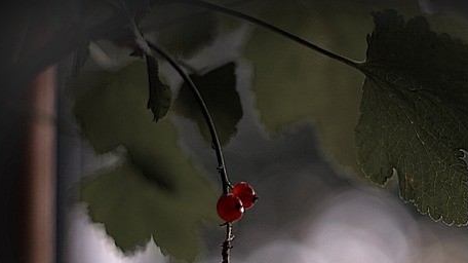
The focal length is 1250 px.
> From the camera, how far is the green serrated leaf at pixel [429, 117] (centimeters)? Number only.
37.2
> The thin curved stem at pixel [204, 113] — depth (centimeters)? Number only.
36.8
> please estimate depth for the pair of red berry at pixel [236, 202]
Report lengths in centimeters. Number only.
38.5
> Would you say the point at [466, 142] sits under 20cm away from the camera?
No.
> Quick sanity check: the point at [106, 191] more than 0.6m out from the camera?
No.
